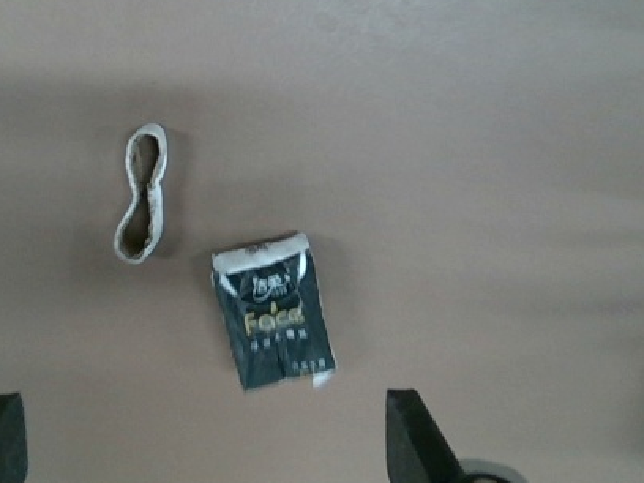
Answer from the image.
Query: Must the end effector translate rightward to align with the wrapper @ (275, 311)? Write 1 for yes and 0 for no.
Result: 1
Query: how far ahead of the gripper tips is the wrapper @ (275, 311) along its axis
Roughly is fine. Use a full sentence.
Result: The fingertips would draw level with the wrapper @ (275, 311) after a forward move of 14 cm.
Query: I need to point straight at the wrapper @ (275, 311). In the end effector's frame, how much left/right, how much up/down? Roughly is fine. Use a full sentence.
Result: The gripper should go 3 cm to the right and 2 cm down.
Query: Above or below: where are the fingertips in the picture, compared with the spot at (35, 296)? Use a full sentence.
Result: In the picture, the fingertips are below the spot at (35, 296).
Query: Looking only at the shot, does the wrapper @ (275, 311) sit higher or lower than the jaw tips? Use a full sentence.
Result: In the shot, the wrapper @ (275, 311) appears higher than the jaw tips.
